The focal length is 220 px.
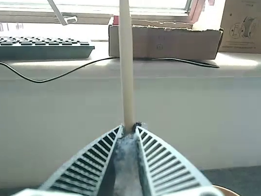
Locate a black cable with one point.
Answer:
(38, 81)

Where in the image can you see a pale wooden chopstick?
(126,54)

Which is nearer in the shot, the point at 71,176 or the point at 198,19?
the point at 71,176

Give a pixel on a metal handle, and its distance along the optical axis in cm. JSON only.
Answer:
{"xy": [58, 11], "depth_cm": 61.4}

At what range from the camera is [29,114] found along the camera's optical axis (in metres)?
0.400

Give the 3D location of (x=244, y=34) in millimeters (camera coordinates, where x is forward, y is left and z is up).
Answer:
(441, -229, 127)

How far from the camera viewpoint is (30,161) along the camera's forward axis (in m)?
0.440

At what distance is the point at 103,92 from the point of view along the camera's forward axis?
15.87 inches

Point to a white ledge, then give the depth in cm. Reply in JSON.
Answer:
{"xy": [102, 69], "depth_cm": 35.5}

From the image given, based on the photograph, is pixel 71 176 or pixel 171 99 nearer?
pixel 71 176

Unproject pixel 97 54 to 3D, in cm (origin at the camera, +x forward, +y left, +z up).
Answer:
(37.0, 5.6, 7.3)

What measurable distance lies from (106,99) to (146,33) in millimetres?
140

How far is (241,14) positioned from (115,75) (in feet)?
0.904

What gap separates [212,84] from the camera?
425mm

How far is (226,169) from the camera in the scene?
20.81 inches

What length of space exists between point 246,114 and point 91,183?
46.1 centimetres

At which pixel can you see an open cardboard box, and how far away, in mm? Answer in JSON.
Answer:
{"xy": [171, 41], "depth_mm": 357}

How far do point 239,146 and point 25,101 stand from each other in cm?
46.4

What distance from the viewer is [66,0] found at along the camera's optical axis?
68.5 cm

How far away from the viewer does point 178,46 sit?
1.187 ft

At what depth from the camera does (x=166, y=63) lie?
14.62 inches

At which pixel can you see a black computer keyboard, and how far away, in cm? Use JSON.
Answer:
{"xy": [32, 47], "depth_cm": 33.3}

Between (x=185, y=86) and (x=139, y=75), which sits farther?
(x=185, y=86)
